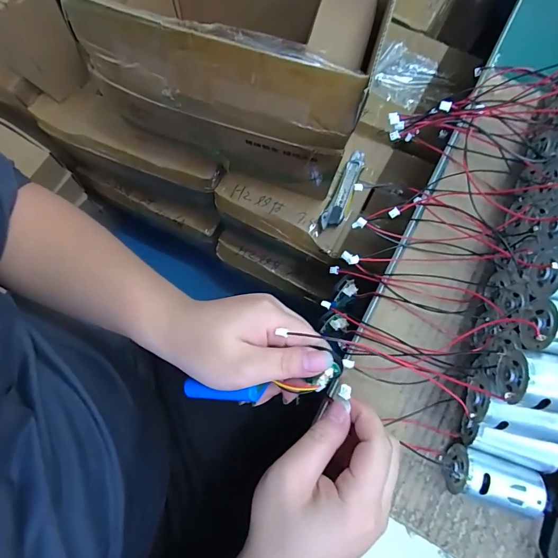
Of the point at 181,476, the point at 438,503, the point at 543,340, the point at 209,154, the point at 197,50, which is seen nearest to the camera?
the point at 543,340

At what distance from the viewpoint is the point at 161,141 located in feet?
2.068

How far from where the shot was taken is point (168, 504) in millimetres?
427

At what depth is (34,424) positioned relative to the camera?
0.808ft

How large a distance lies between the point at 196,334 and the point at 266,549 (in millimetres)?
137

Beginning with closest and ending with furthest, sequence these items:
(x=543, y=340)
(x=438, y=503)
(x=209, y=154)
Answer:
(x=543, y=340)
(x=438, y=503)
(x=209, y=154)

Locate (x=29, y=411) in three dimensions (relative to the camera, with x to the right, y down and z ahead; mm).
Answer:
(-165, 87, 245)

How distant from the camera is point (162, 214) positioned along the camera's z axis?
816 mm

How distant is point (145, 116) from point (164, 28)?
0.163 meters

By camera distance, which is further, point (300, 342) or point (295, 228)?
point (295, 228)

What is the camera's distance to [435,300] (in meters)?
0.321

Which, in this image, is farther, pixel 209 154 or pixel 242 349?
pixel 209 154

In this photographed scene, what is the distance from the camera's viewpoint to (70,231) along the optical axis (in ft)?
1.049

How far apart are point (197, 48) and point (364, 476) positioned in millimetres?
419

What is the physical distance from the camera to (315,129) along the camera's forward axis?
0.444m

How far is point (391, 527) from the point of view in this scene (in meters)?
0.282

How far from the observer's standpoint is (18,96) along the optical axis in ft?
2.158

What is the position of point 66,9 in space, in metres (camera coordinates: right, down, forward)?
(-0.231, -0.293, 0.402)

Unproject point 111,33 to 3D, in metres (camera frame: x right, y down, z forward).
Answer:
(-0.183, -0.269, 0.405)

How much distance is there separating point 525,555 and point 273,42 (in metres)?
0.493

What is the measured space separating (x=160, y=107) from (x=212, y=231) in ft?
1.145

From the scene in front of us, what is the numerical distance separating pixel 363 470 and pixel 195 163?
1.861ft
